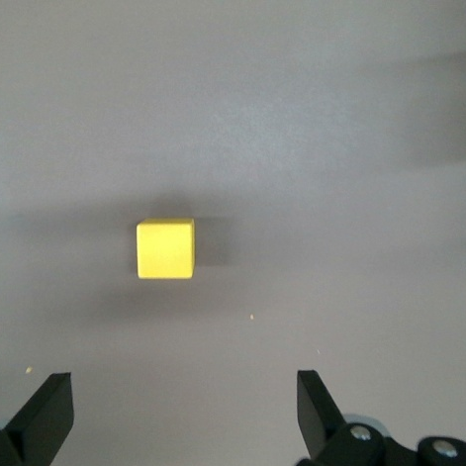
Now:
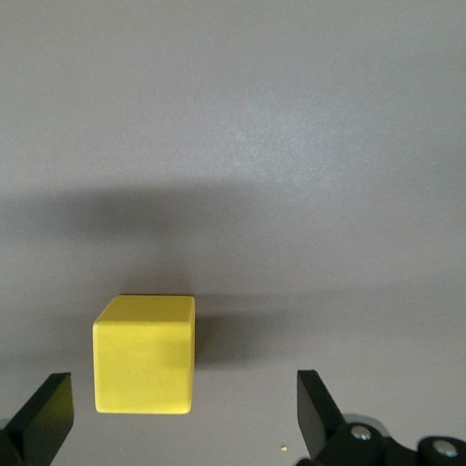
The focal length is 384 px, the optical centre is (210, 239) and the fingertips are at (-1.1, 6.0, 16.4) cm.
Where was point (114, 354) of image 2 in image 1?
[149, 242]
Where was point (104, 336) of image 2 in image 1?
[143, 231]
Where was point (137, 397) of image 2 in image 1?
[161, 268]
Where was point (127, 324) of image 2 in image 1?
[156, 224]
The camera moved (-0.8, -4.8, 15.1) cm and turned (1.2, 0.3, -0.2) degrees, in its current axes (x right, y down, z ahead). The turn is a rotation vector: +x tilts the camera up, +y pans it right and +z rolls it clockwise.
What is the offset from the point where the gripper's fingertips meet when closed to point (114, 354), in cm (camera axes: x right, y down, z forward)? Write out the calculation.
Same point in image 1: (149, 242)
Lens distortion: small
Without the rotation = (149, 242) rotated by (-1.2, -0.3, 0.2) degrees = (147, 250)
Disparity in y = 250 − 354 = -104 px
Pixels from centre = 250 − 239 = 11 px
Depth = (focal length × move down − pixels from centre × move ahead) ÷ disparity = (384 × (-4.8) − 11 × 15.1) ÷ (-104) = (-1843.2 − 166.1) ÷ (-104) = -2009.3 ÷ (-104) = 19.3 cm
Right of the camera = (x − centre x) × depth ÷ focal length = (114 − 210) × 19.3 ÷ 384 = -4.8 cm
Down from the camera = (y − centre y) × depth ÷ focal length = (354 − 239) × 19.3 ÷ 384 = 5.8 cm
Offset = (right, down, depth) − fingertips = (-4.8, 5.8, 19.3) − (-1.1, 6.0, 16.4) = (-3.7, -0.2, 2.9) cm
Between the fingers? no
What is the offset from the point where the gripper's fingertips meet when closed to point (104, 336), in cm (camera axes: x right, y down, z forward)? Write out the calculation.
Same point in image 1: (143, 231)
Lens distortion: small
Without the rotation = (143, 231) rotated by (-1.2, -0.3, 0.2) degrees = (141, 239)
Disparity in y = 239 − 336 = -97 px
Pixels from centre = 239 − 239 = 0 px
Depth = (focal length × move down − pixels from centre × move ahead) ÷ disparity = (384 × (-4.8) − 0 × 15.1) ÷ (-97) = (-1843.2 − 0) ÷ (-97) = -1843.2 ÷ (-97) = 19.0 cm
Right of the camera = (x − centre x) × depth ÷ focal length = (104 − 210) × 19.0 ÷ 384 = -5.2 cm
Down from the camera = (y − centre y) × depth ÷ focal length = (336 − 239) × 19.0 ÷ 384 = 4.8 cm
Offset = (right, down, depth) − fingertips = (-5.2, 4.8, 19.0) − (-1.1, 6.0, 16.4) = (-4.1, -1.2, 2.6) cm
Between the fingers? no
